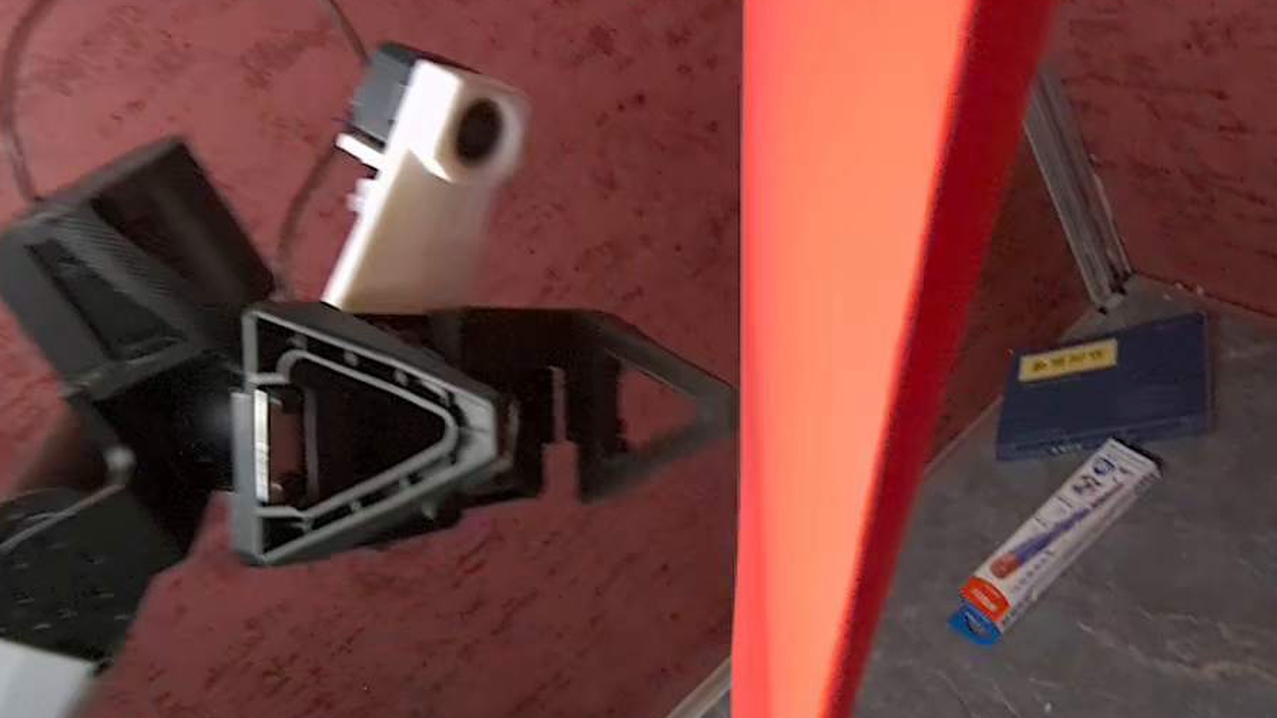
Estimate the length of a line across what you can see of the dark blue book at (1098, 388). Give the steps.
Actual span ≈ 18.3 cm
Opposite edges: (1003, 404), (1211, 371)
Apparent span = √((1211 − 1003)² + (404 − 371)²) = 211 px
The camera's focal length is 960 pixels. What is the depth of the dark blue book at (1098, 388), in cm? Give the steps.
Depth = focal length × actual span ÷ apparent span = 960 × 18.3 ÷ 211 = 83.3 cm
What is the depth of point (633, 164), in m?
0.77
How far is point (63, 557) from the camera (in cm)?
32.1
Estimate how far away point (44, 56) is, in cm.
58.0
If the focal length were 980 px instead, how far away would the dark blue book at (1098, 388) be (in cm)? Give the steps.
Depth = focal length × actual span ÷ apparent span = 980 × 18.3 ÷ 211 = 85.0 cm
